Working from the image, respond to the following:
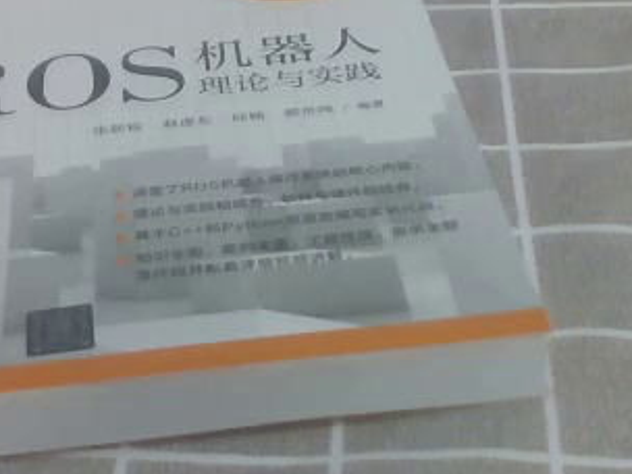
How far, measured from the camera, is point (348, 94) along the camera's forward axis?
342mm

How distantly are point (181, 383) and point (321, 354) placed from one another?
31mm

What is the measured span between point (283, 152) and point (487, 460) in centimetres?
9.8

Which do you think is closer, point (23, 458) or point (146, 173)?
point (23, 458)

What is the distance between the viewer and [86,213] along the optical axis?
0.305 meters

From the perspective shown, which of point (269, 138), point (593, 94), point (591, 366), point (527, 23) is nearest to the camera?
point (591, 366)

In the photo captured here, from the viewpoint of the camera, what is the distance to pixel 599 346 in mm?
298

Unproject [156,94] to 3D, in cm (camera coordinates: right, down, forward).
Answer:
(-4.3, -3.9, 34.4)

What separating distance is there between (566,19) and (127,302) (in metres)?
0.196

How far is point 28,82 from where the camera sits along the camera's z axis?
1.148 ft

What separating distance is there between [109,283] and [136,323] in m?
0.015

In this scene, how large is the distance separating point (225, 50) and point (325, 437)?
0.130 meters

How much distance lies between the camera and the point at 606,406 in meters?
0.283

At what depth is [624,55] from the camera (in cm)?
39.4

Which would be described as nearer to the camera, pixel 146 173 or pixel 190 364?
pixel 190 364

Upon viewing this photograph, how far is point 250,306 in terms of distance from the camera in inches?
10.99

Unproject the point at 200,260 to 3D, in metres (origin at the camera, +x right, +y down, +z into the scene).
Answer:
(-0.027, 0.006, 0.291)

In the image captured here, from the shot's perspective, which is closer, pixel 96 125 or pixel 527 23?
pixel 96 125

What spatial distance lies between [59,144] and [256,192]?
0.056 meters

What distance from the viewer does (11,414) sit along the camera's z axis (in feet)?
0.866

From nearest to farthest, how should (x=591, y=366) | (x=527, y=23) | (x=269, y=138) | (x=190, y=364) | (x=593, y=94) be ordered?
1. (x=190, y=364)
2. (x=591, y=366)
3. (x=269, y=138)
4. (x=593, y=94)
5. (x=527, y=23)

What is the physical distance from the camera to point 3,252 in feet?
0.966

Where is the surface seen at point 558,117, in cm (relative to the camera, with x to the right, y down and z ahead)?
(7.0, -3.4, 37.0)
